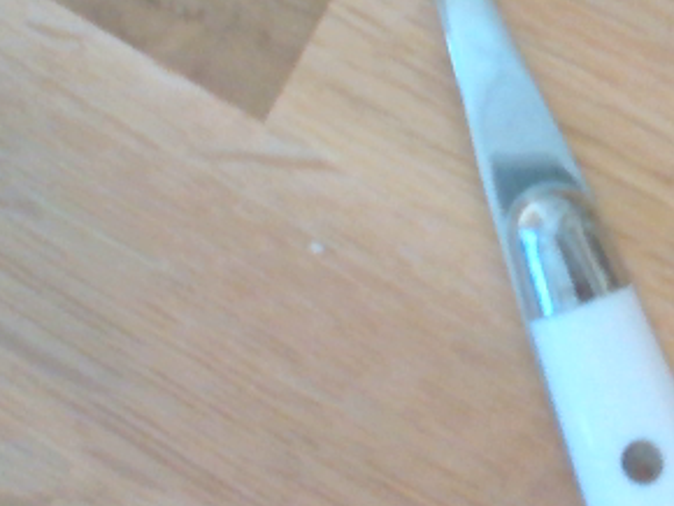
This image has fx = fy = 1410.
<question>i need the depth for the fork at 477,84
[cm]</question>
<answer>17.1 centimetres</answer>
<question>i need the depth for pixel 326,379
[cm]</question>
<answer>17.8 centimetres</answer>
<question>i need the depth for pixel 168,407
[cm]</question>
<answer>18.0 centimetres</answer>
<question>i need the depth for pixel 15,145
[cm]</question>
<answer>18.0 centimetres</answer>
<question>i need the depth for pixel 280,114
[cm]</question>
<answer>17.6 centimetres</answer>
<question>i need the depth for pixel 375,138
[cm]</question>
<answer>17.5 centimetres</answer>
